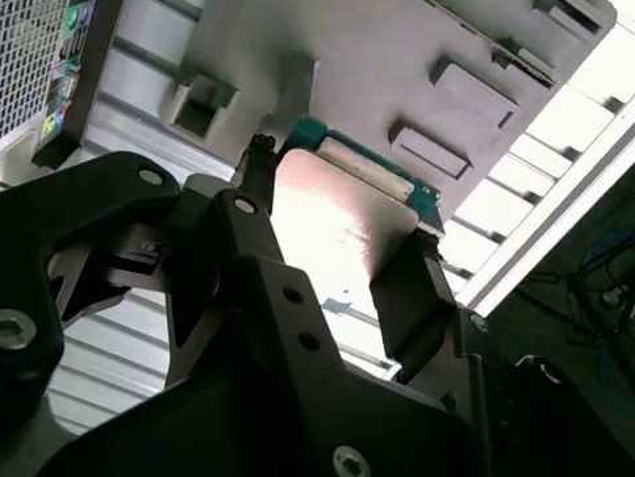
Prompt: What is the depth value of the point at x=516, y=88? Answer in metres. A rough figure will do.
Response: 0.34 metres

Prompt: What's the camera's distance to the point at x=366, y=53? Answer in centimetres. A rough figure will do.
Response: 33 centimetres

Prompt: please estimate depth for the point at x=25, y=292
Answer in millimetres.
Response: 67 millimetres

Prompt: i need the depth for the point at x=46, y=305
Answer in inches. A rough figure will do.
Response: 3 inches

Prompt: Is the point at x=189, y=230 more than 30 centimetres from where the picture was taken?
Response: no

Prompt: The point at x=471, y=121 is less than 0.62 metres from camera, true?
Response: yes

